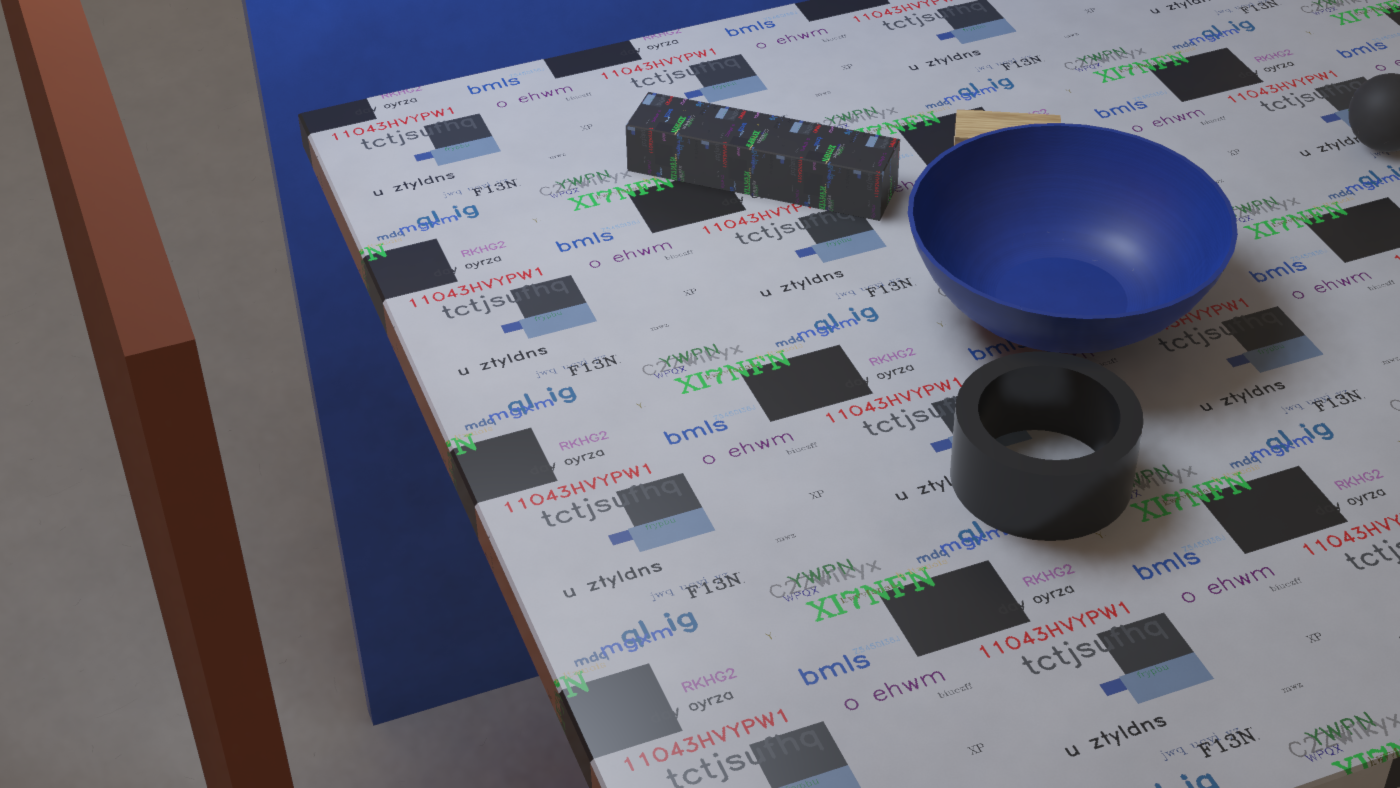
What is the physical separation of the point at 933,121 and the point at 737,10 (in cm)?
27.3

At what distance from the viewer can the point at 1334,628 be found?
1.104 m

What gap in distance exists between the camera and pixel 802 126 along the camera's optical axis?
1.385 m

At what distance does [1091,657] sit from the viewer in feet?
3.581

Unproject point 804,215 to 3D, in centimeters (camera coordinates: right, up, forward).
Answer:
(6.7, 11.4, 137.5)

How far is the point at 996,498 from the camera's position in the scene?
1.147 m

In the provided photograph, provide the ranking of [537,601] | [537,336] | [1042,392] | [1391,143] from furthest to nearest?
[1391,143], [537,336], [1042,392], [537,601]

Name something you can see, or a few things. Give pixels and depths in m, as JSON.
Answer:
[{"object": "bowl", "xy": [1070, 234], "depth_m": 1.339}, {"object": "ball", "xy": [1377, 113], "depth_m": 1.386}]

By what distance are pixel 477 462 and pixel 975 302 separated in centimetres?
29.4

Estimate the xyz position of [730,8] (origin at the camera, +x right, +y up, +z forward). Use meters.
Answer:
(0.023, 0.297, 1.662)

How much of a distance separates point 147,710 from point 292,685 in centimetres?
13.6

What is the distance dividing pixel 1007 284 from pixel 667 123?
0.246 meters

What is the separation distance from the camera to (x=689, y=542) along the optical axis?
1.157 meters

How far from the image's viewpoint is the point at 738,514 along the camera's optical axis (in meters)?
1.172

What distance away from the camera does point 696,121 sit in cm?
139.1

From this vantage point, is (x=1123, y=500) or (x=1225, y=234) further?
(x=1225, y=234)

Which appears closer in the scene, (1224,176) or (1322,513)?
(1322,513)

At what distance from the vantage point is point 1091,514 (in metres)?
1.147
